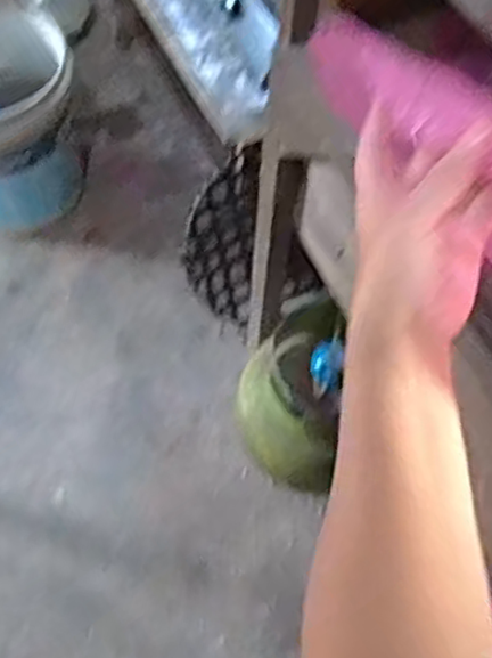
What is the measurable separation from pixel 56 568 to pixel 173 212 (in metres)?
0.72

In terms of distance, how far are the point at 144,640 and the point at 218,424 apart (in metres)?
0.37

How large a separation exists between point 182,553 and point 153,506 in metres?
0.09

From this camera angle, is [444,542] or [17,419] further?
[17,419]

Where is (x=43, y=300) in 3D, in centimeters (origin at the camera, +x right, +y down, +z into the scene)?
(-40.2, -5.7, 147.1)

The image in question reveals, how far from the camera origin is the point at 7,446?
1341 mm

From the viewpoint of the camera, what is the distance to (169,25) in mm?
1218

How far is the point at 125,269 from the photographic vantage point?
1513 mm

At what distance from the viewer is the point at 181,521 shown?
130.5 centimetres

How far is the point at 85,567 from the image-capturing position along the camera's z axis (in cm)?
125.4

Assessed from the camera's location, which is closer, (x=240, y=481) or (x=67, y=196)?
(x=240, y=481)

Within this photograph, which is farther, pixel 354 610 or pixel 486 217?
pixel 486 217

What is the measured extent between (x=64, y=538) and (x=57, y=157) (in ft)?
2.40

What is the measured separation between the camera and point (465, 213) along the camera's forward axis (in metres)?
0.40

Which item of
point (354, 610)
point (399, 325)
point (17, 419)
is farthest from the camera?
point (17, 419)

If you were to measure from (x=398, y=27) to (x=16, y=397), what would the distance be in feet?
3.11

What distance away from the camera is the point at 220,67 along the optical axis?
3.780ft

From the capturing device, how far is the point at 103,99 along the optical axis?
5.911 ft

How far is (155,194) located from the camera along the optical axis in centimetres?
158.2

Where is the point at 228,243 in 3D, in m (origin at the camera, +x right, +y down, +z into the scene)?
(-0.032, -0.156, 1.355)

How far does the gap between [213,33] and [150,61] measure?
577 mm

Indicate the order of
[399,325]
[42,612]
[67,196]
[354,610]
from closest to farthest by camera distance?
[354,610] → [399,325] → [42,612] → [67,196]

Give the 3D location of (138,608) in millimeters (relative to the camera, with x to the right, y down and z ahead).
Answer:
(-172, 436, 1227)
